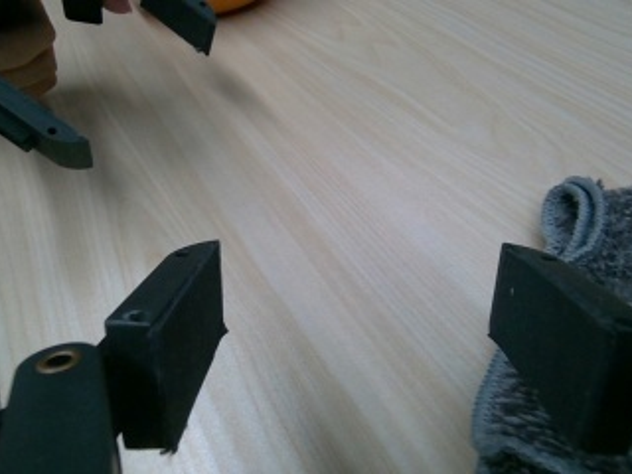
**Question:** Does the surface at (334, 386) or the surface at (38, 263) sit farther from the camera?
**Answer:** surface at (38, 263)

**Question:** Identify the one closer to the camera: the surface at (214, 50) or the surface at (419, 368).
**Answer:** surface at (419, 368)

**Question:** Looking at this photo, what's the depth of the surface at (234, 111) (centimeters)? Digits only.
**Answer:** 24.8

**Question:** Check whether the distance from the camera to the surface at (413, 36) is below 20 cm.
**Answer:** nope

